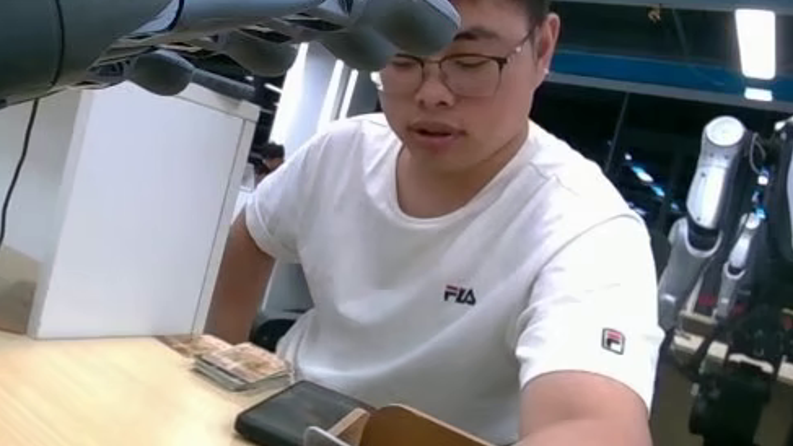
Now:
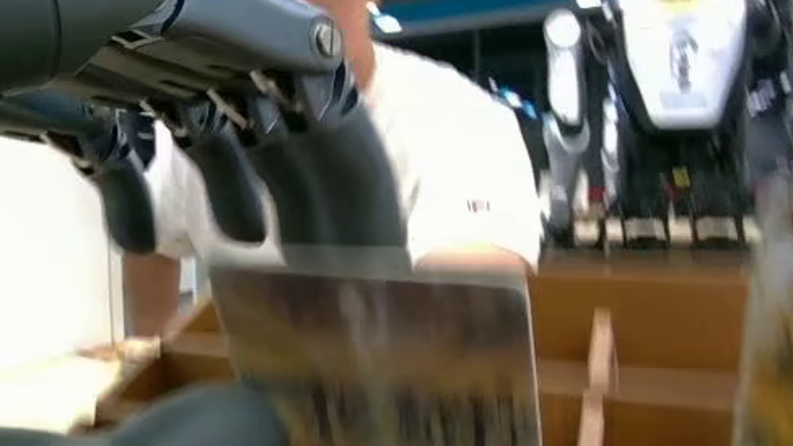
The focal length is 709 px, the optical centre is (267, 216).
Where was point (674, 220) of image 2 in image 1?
[788, 362]
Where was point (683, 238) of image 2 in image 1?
[792, 377]
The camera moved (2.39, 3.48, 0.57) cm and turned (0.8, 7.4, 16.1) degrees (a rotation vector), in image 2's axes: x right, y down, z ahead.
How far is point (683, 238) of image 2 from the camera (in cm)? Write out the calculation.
Same point in image 1: (792, 377)
Lens distortion: small
Without the rotation = (792, 377) rotated by (-0.8, -7.4, -16.1) degrees = (686, 246)
Parallax in y = 246 - 238 = 8 px, too small to triangulate
Estimated depth ≈ 186.7 cm
